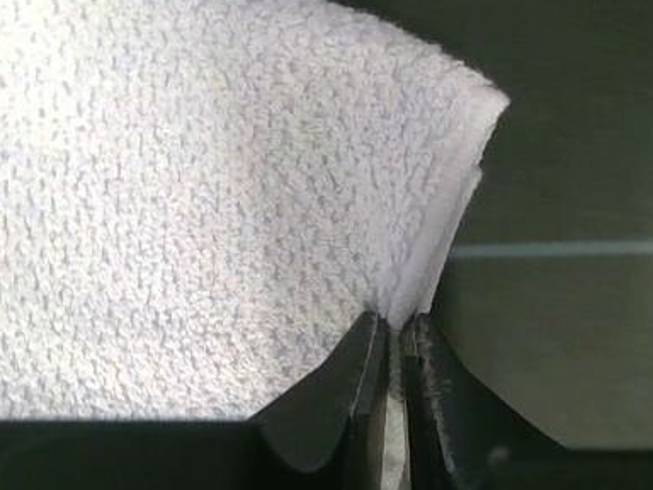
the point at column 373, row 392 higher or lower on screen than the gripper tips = lower
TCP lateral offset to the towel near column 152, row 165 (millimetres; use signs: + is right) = -51
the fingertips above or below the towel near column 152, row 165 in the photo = below
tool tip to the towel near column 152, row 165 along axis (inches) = 0.8
